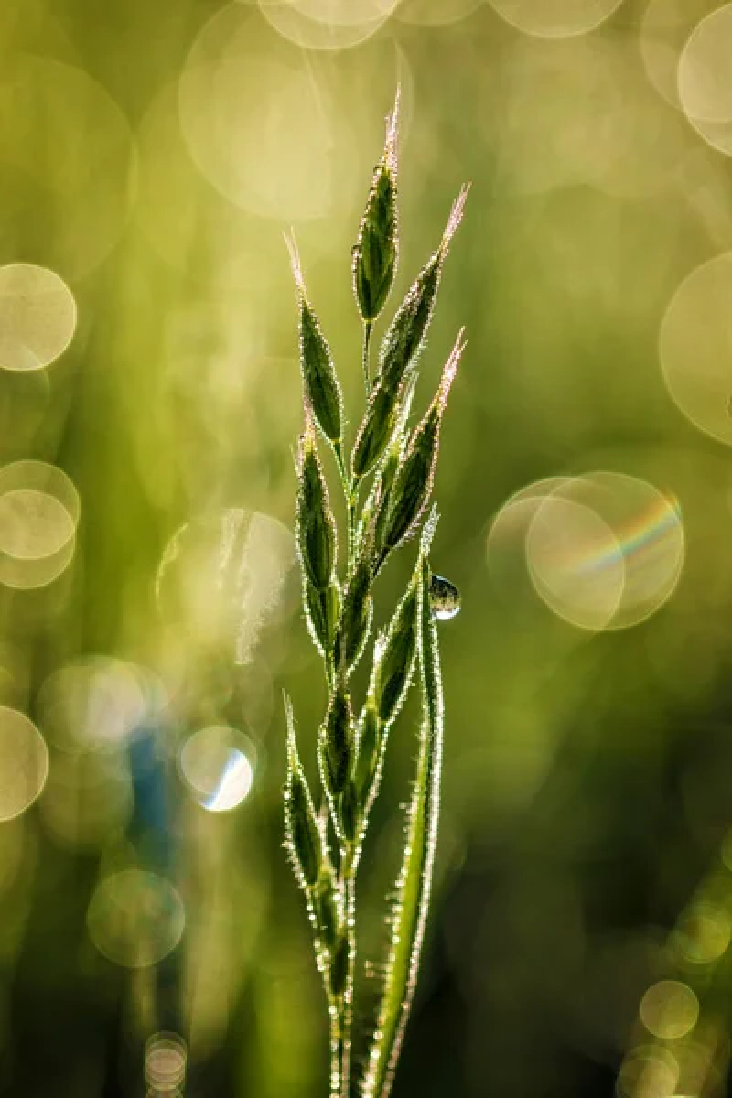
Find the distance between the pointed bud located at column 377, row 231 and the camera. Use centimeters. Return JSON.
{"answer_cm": 10.0}
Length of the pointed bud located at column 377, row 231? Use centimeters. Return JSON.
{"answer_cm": 1.4}
